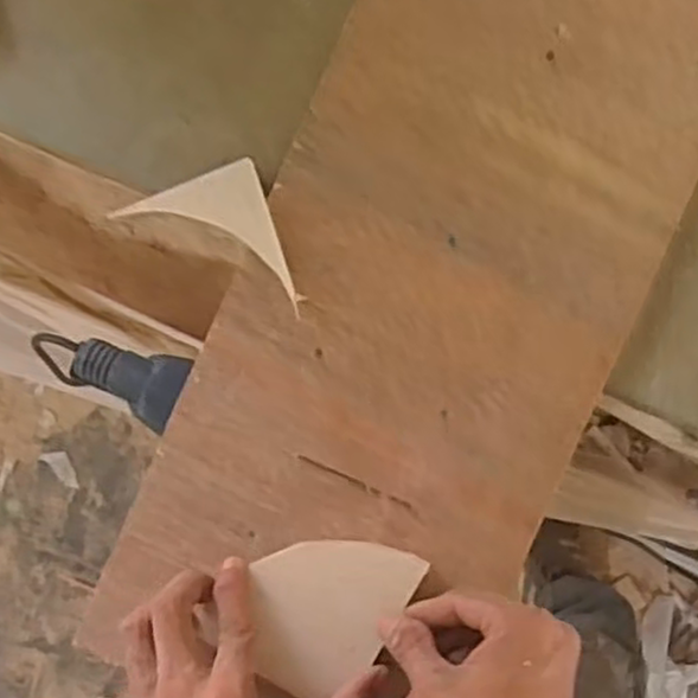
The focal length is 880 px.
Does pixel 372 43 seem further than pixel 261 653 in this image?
Yes

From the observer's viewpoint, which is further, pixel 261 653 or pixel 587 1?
pixel 587 1

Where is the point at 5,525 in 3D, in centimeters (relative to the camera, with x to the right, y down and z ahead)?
(-49.9, 26.0, 128.3)

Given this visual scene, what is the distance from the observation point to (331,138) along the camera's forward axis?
508 millimetres

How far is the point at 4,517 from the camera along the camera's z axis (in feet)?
4.220

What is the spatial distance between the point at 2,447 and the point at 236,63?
36.74 inches

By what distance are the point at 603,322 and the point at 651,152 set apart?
0.097 metres

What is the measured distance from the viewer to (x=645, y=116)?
0.501 metres

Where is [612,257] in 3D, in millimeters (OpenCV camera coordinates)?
(145, -48, 488)

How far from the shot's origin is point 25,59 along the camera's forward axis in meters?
0.531

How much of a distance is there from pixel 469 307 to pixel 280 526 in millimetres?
162

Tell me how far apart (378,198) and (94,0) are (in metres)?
0.193

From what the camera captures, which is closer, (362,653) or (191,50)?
(362,653)

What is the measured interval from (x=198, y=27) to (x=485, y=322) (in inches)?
9.04

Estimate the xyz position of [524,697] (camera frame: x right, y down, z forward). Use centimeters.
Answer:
(8.1, 16.0, 38.3)

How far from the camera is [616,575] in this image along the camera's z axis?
1192 millimetres

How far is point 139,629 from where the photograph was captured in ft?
1.412

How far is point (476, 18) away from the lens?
20.20 inches

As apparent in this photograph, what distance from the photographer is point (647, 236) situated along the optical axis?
49.0 centimetres

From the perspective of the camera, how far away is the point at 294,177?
50.9 centimetres

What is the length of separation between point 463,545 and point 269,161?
9.39 inches
